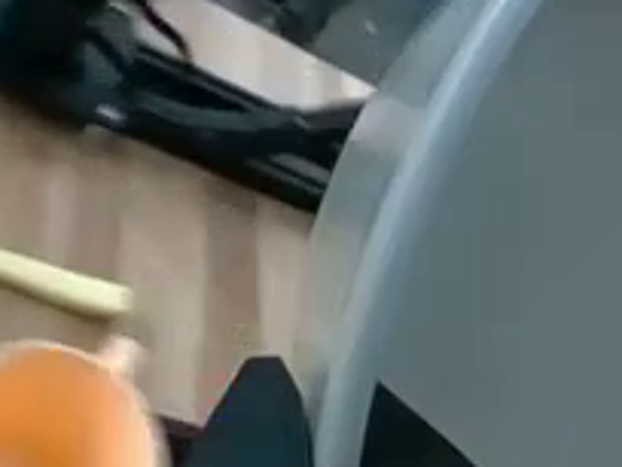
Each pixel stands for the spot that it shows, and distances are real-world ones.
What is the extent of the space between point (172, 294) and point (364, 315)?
1.682 ft

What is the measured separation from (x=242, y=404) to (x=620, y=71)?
7.0cm

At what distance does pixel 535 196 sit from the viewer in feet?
0.431

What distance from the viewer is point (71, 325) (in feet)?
1.725

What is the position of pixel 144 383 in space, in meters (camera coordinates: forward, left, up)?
(0.533, 0.091, -0.081)

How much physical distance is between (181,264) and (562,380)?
1.563ft

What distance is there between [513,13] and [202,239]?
0.554 metres

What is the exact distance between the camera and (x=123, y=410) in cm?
40.1

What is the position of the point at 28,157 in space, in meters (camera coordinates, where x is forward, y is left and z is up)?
(0.579, 0.169, 0.046)

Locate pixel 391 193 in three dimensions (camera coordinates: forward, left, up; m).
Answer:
(0.082, -0.006, 0.003)

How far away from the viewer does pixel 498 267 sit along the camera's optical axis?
0.132 m

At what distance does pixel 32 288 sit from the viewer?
0.519 metres

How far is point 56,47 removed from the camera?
0.584 m

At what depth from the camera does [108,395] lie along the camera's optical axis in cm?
40.2

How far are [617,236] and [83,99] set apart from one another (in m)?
0.507

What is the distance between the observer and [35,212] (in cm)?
55.8

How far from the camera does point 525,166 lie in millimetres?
129

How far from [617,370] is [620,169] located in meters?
0.029
